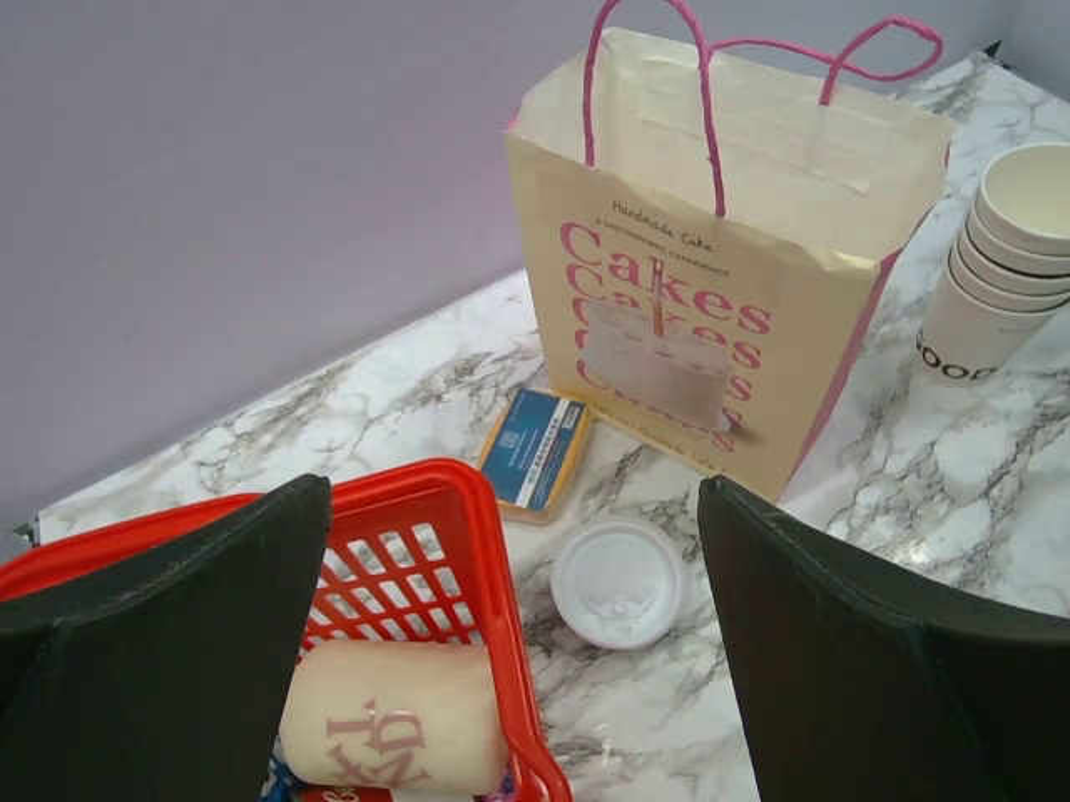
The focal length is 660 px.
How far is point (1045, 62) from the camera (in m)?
0.740
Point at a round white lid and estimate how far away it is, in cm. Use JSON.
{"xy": [619, 580], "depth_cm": 45.7}
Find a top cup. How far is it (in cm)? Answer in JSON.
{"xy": [1024, 196], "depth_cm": 43.6}
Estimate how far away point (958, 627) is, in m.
0.064
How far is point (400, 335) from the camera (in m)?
0.651
